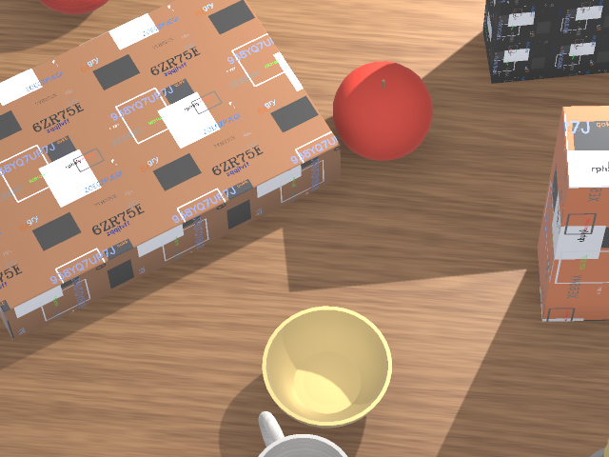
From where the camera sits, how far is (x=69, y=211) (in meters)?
1.686

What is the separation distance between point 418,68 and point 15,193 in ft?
1.189

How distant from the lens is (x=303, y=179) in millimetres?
1726

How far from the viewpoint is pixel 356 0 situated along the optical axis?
1839 mm

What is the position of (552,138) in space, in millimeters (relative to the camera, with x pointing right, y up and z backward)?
(207, 75, -1774)

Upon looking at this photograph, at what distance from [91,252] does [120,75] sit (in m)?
0.163

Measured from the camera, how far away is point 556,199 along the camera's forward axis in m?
1.578

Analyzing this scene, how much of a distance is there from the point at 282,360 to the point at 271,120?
0.649 feet

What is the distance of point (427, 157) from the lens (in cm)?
176.7

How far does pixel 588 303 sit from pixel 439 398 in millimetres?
139

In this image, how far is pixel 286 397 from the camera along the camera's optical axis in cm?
165.8

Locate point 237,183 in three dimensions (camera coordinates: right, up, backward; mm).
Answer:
(-53, 36, -1695)

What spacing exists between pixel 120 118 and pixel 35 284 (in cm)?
16.0

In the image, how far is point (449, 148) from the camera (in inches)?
69.73

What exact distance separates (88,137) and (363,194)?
0.756 feet

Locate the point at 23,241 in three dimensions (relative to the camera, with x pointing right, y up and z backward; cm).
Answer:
(-22.1, -1.0, -167.4)

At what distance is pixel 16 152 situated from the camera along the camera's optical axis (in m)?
1.711

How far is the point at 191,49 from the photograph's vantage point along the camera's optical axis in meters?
1.752
